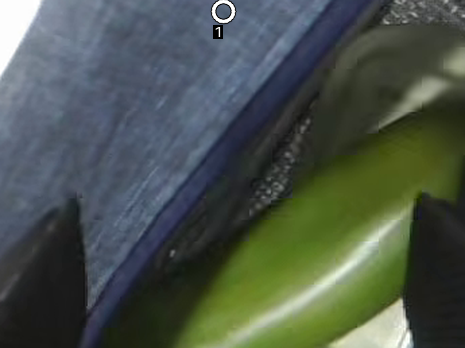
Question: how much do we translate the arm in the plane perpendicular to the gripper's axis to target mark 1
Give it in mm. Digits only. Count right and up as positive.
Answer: [-4, 39]

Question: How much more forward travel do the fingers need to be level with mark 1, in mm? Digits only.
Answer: 20

